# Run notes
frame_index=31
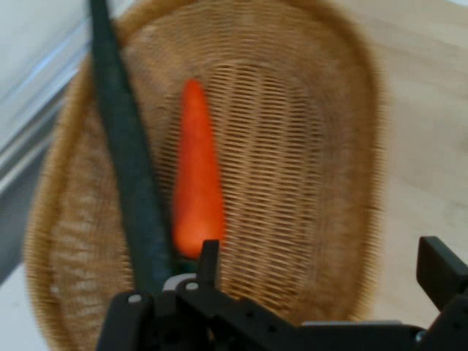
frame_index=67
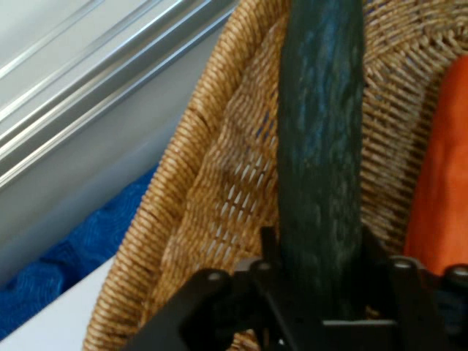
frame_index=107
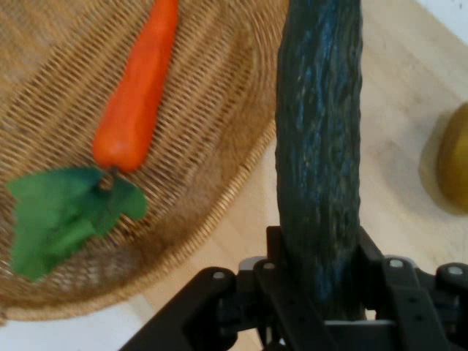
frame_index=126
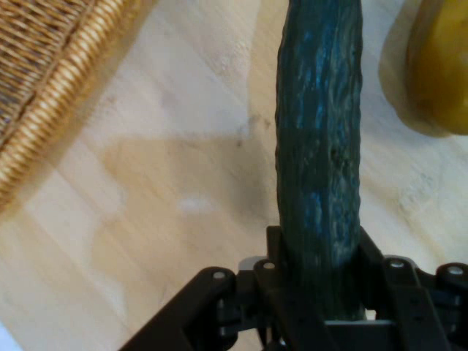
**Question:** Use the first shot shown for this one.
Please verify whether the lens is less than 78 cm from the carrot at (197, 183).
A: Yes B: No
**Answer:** A

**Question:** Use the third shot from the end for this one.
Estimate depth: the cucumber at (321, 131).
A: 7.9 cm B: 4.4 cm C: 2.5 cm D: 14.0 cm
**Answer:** D

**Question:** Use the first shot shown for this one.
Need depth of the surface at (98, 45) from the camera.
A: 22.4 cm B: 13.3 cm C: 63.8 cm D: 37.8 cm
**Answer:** D

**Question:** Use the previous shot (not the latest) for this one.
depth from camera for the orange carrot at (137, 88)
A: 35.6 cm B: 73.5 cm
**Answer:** A

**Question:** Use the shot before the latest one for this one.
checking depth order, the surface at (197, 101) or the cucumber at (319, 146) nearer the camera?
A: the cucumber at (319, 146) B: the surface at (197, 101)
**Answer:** A

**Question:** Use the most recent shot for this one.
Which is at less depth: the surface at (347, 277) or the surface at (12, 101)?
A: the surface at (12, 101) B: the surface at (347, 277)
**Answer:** B

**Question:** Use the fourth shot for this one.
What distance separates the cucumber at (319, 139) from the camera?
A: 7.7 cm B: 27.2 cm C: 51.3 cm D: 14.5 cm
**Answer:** D

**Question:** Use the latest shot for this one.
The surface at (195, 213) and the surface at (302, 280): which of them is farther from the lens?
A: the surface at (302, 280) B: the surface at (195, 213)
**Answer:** B

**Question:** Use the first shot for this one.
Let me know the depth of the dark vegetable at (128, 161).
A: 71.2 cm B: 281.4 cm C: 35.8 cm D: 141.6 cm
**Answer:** C

